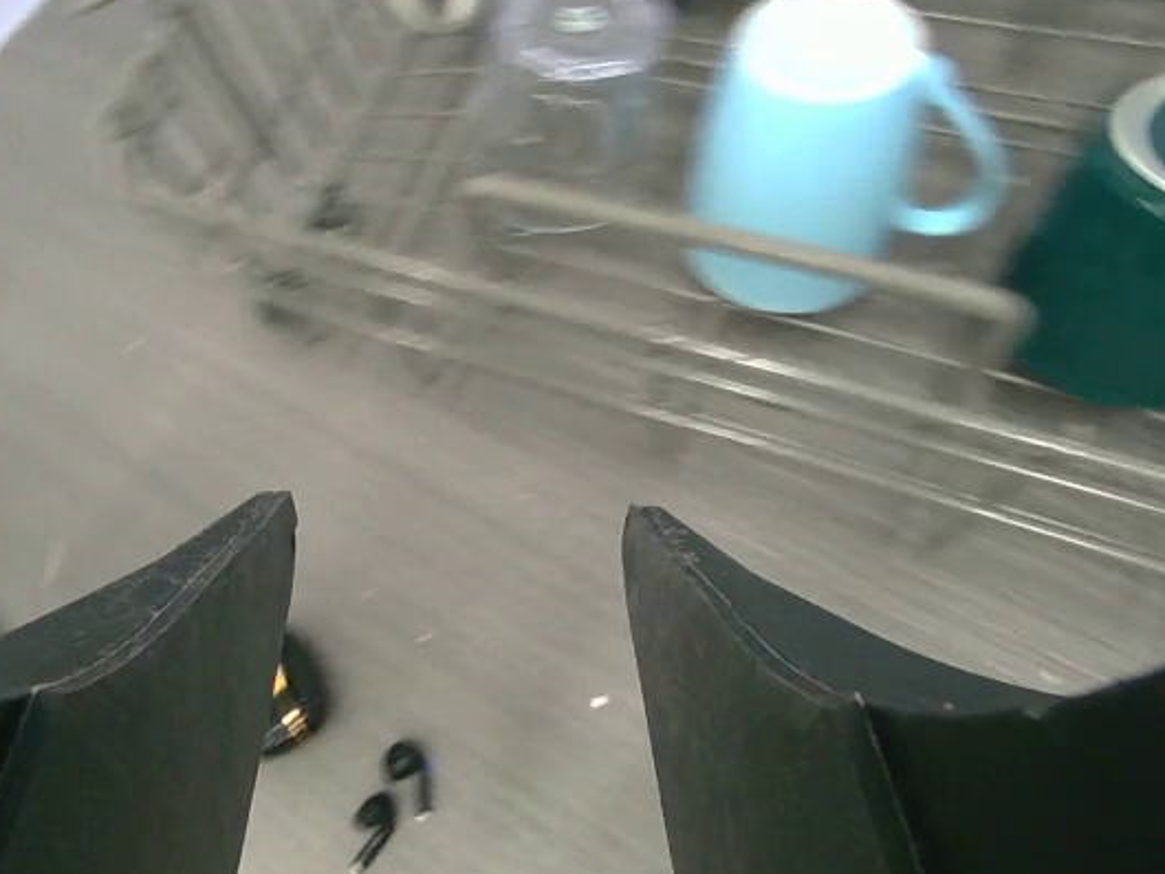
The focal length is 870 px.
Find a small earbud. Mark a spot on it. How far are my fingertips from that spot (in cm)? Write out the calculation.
Where the fingertips would meet: at (454, 532), depth ~ 14.9 cm
Small earbud: at (375, 815), depth ~ 34.6 cm
Forward = object depth - fingertip depth = 34.6 - 14.9 = 19.7 cm
Right of the fingertips ~ -3.5 cm
Down from the fingertips ~ 13.8 cm
Straight-line distance = sqrt(forward**2 + right**2 + down**2) = sqrt(19.7**2 + (-3.5)**2 + 13.8**2) = 24.3 cm
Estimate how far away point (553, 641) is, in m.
0.37
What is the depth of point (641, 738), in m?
0.35
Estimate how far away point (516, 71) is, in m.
0.33
